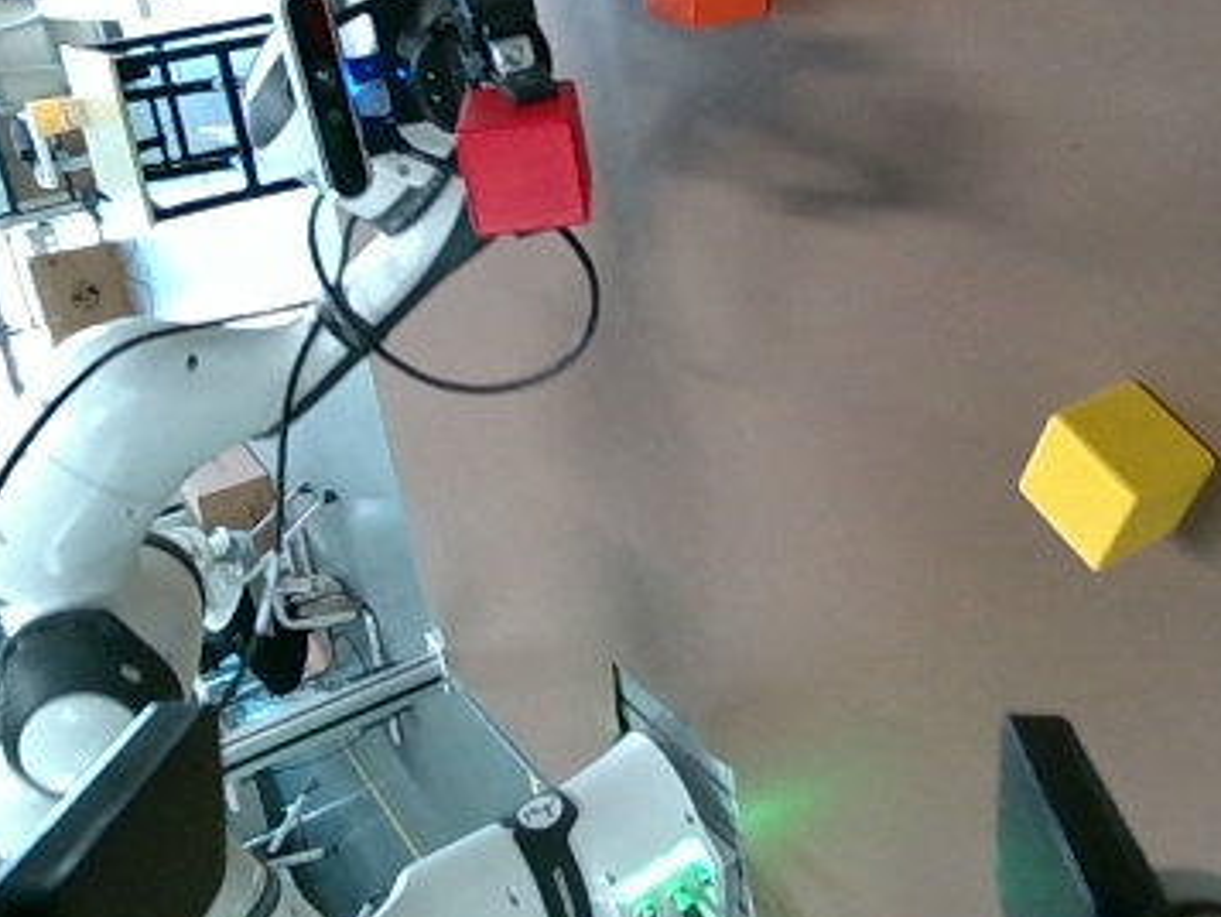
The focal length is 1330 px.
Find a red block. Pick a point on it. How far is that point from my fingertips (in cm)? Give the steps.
Where the fingertips would meet: at (626, 744), depth: about 16.4 cm
Red block: at (524, 162), depth: about 60.4 cm
Forward = object depth - fingertip depth = 60.4 - 16.4 = 44.0 cm
Right of the fingertips: about -7.5 cm
Down from the fingertips: about -10.5 cm
Straight-line distance = sqrt(forward^2 + right^2 + down^2) = sqrt(44.0^2 + (-7.5)^2 + (-10.5)^2) = 45.9 cm
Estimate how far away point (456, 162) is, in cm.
66.2
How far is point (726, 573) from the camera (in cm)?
92.7
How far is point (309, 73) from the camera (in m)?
0.616
